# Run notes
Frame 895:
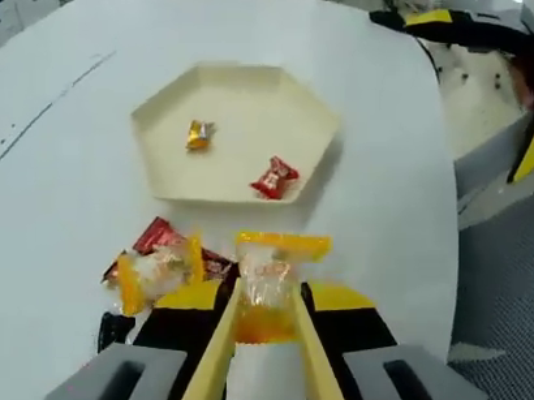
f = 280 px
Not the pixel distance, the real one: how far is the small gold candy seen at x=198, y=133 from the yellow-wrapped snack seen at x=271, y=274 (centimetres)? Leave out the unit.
18.6
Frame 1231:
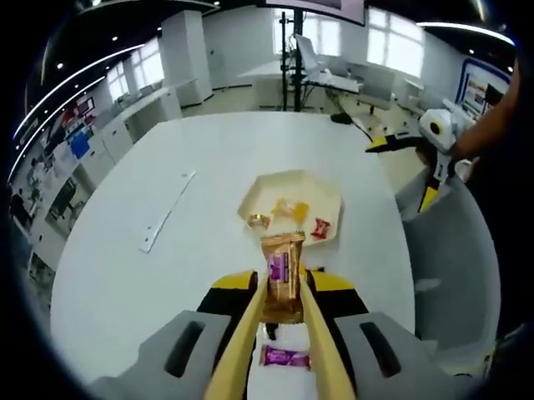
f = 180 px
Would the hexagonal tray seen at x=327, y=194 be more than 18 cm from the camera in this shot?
Yes
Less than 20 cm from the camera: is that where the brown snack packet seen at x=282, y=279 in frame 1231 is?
Yes
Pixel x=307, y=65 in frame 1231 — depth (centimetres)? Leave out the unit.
67.5
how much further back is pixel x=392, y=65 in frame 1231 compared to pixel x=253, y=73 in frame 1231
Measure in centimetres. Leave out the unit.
95.2
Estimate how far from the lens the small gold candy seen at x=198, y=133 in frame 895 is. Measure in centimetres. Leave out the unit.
26.9
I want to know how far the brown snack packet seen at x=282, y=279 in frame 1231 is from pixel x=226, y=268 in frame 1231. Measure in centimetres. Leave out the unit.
22.7
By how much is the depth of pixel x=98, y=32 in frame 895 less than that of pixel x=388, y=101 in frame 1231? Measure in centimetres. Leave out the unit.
159.2
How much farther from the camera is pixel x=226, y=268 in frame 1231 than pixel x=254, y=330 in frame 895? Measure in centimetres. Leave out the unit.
18.7
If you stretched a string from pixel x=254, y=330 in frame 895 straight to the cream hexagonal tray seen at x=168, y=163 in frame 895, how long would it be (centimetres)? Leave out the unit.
19.9
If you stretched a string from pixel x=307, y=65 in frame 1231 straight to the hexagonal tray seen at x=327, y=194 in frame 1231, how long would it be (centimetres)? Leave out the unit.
69.5
